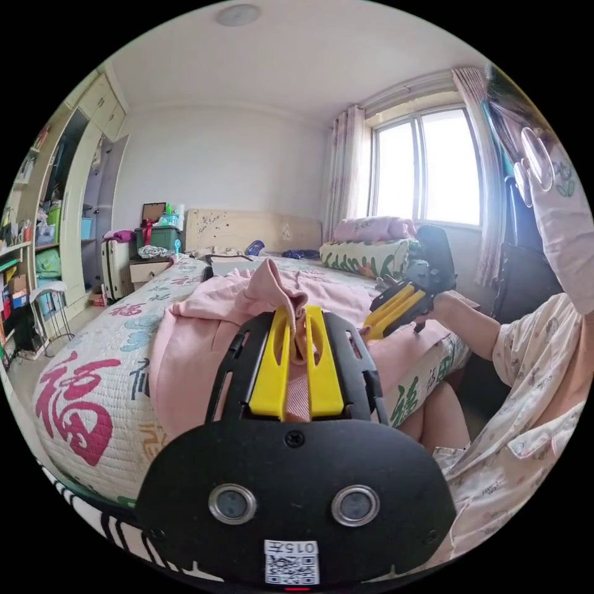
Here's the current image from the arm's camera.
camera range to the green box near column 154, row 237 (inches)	58
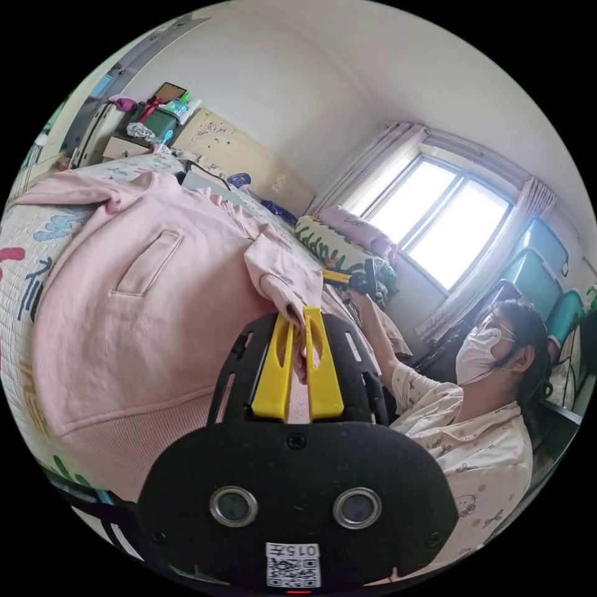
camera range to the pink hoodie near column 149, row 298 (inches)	5
